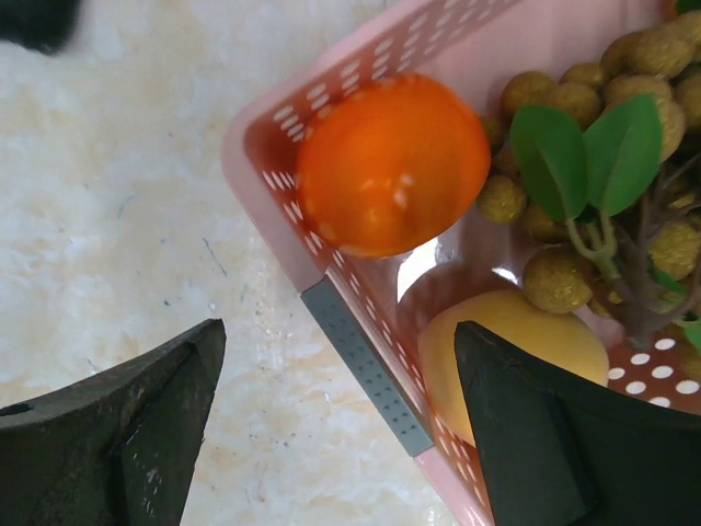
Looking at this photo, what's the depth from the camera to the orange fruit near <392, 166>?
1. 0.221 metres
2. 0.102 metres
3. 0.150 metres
3

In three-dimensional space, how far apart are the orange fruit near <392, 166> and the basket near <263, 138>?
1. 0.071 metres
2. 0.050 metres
2

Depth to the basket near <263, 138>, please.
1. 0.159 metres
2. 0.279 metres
1

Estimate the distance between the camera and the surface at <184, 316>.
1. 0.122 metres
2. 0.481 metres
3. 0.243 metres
3

